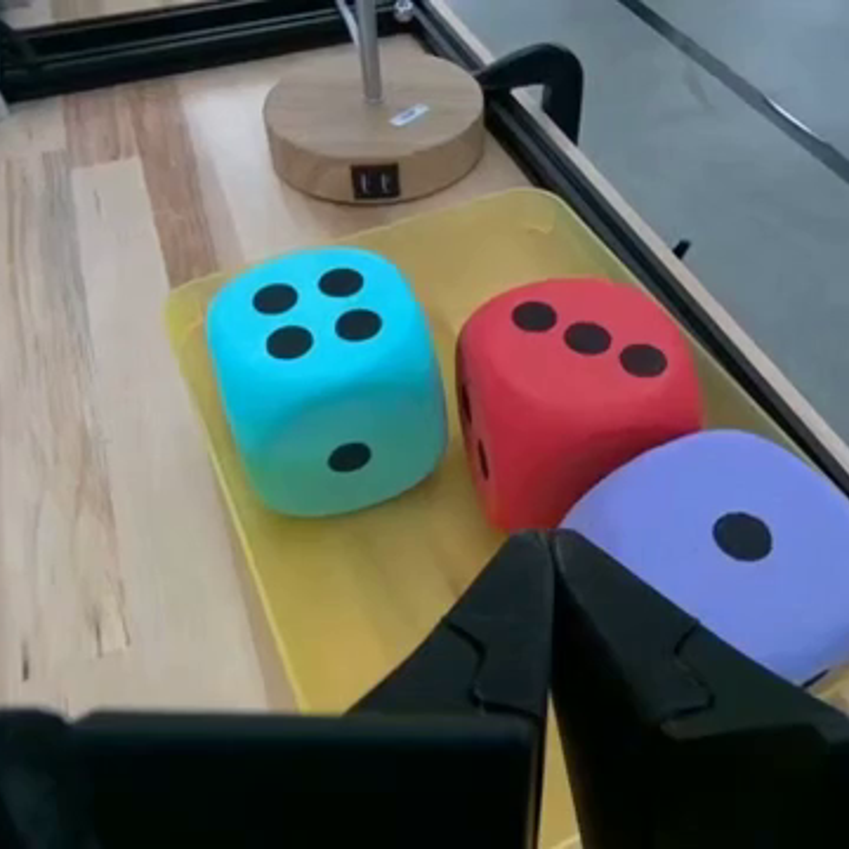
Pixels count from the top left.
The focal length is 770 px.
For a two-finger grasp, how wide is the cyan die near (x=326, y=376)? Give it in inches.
3.1in.

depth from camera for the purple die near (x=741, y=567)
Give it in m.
0.220m.

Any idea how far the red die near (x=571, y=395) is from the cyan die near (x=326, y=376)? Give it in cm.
8.5cm.

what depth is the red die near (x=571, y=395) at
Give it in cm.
26.2cm.

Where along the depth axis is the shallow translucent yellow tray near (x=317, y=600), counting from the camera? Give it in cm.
30.2cm.

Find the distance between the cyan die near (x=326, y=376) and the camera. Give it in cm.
26.8cm.

